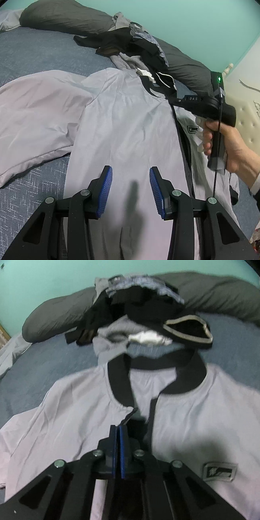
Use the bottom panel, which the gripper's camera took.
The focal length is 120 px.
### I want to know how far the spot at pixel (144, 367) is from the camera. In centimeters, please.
The spot at pixel (144, 367) sits about 21.8 cm away.

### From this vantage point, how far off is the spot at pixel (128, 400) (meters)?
It's 0.172 m away.

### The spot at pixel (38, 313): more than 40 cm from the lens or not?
Yep.

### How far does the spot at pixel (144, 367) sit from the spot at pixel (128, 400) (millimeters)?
Roughly 77 mm.

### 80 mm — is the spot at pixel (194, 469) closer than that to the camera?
Nope.

